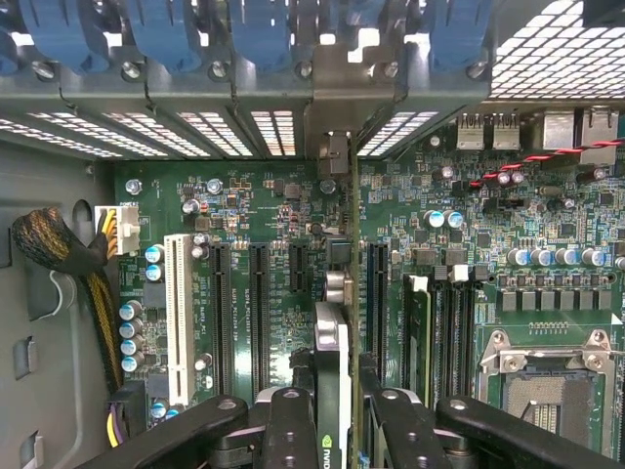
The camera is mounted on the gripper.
The green motherboard located at [265, 206] is less than 45 cm from camera, true?
Answer: yes
Am I right that the gpu located at [333, 362] is closer to the camera than the empty processor socket located at [547, 391], or not?
Answer: yes
In terms of distance from the camera, does point [21, 391] exceed point [27, 110]?
Answer: yes
From the camera's point of view, which is nearer: point [214, 432] or point [364, 280]?
Answer: point [214, 432]
Say whether point [145, 376] is located less than 46 cm from the camera that shot this.
Answer: yes
